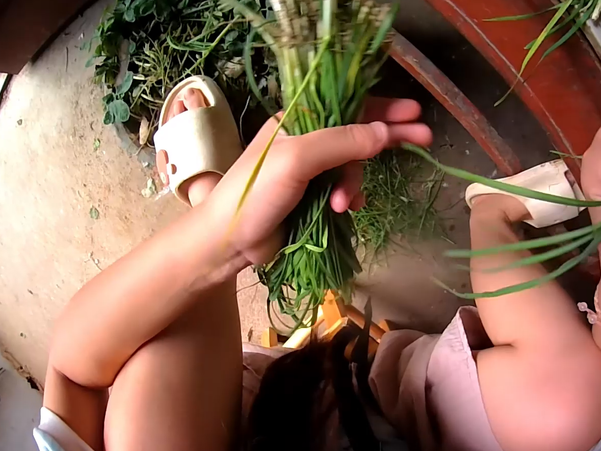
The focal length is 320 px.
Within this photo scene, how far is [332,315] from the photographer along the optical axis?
1.861 ft

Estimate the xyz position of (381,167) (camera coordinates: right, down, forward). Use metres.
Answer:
(0.179, -0.134, 0.691)

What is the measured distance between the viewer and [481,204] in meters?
0.506

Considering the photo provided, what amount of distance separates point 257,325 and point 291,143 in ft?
2.348

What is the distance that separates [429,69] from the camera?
38.6cm

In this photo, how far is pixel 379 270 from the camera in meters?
0.745

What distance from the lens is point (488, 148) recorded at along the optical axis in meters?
0.417

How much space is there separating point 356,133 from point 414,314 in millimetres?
719

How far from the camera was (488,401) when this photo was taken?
0.203 meters

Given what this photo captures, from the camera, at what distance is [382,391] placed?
0.331 m

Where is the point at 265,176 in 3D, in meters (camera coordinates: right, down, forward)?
(-0.017, -0.023, 0.146)

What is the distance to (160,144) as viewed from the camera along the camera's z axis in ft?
1.161

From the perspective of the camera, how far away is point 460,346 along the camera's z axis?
0.274 metres

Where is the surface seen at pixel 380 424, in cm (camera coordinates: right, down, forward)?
(8.2, 23.5, 31.0)
